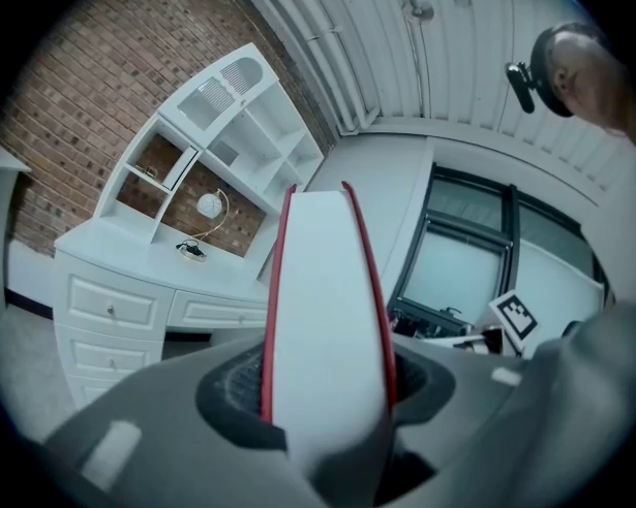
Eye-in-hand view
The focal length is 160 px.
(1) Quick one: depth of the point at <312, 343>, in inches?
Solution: roughly 3.2 inches
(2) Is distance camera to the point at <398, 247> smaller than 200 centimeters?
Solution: yep
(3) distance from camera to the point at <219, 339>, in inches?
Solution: roughly 41.6 inches
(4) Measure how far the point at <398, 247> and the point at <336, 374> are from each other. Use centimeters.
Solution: roughly 110.0 centimeters
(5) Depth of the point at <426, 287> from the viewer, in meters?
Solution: roughly 1.102 meters
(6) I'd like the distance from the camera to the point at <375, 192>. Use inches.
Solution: roughly 49.7 inches
